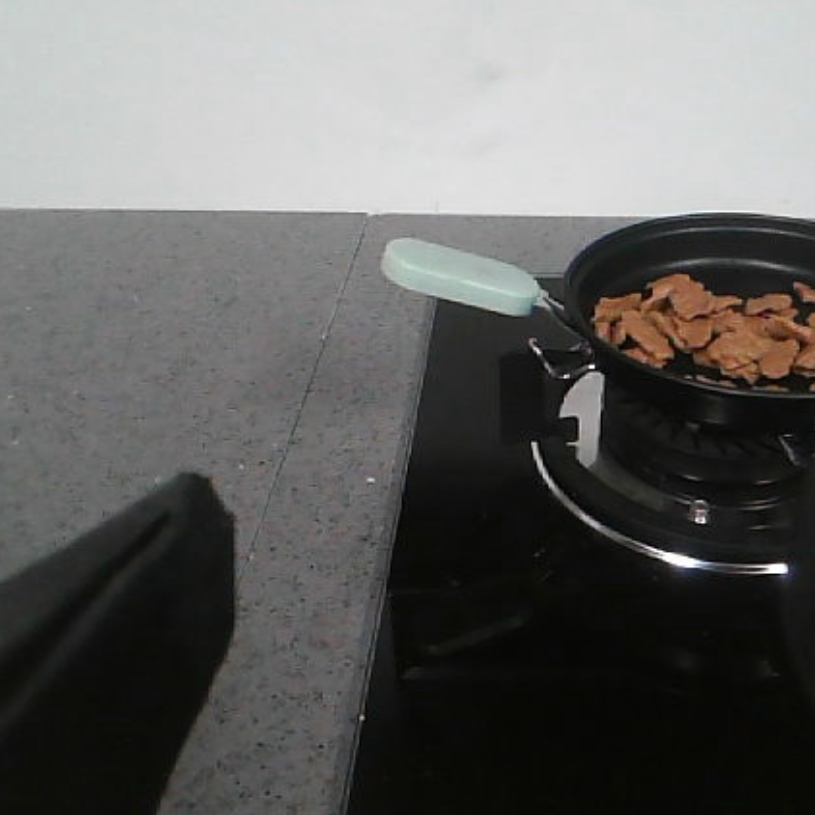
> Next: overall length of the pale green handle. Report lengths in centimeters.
roughly 6.6 cm
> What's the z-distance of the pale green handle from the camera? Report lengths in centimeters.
roughly 37.2 cm
